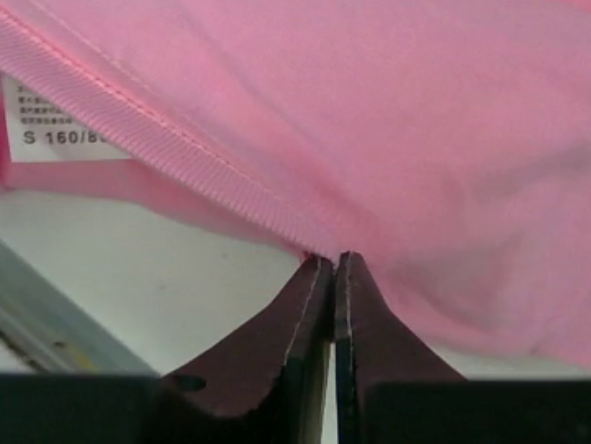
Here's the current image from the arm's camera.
I'd like to know the distance between point [167, 212] and point [149, 259]. In cm, please. A rough figure will do. Tell me briefly.
Taking depth into account, point [167, 212] and point [149, 259] are 3 cm apart.
how far is point [431, 97] from point [295, 256] in real life
In cm, please. A rough figure will do. Tell me briefly.
From point [295, 256] to point [431, 97] it is 14 cm.
Please compare point [524, 172] and point [149, 259] and say which is nearer to the camera. Tell me briefly.
Depth-wise, of point [524, 172] and point [149, 259], the nearer is point [524, 172].
How do point [167, 212] and point [431, 97] compare, which is closer to the camera? Tell me briefly.
Of point [167, 212] and point [431, 97], the shallower in depth is point [431, 97].
how far point [320, 271] from point [524, 172]
In cm, please. A rough figure will do. Tell me briefly.
The distance separating point [320, 271] and point [524, 172] is roughly 11 cm.
Is point [320, 271] more than 6 cm from where the picture was taken? True or false?
True.
